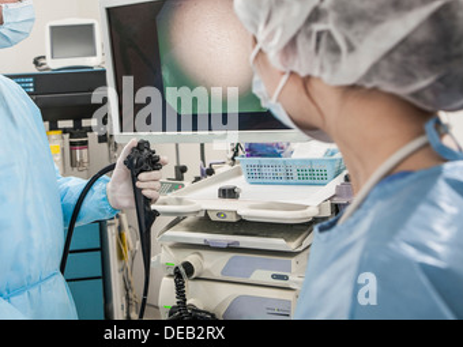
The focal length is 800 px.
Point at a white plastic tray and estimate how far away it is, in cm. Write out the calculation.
Location: (249, 200)
Edges: (158, 200), (328, 199)
Size in pixels = √((328 - 158)² + (200 - 199)²) = 170 px
True size ≈ 41.6 cm
Depth = focal length · true size / size in pixels = 800 · 41.6 / 170 = 195.8 cm
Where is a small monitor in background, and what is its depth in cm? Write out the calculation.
Location: (74, 44)
Edges: (46, 44), (100, 44)
Size in pixels = 100 - 46 = 54 px
True size ≈ 21.5 cm
Depth = focal length · true size / size in pixels = 800 · 21.5 / 54 = 318.5 cm
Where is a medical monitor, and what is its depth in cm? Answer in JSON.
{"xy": [181, 67], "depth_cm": 210.6}
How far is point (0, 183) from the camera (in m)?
1.79
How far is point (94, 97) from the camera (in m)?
3.07
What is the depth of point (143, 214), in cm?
188.5
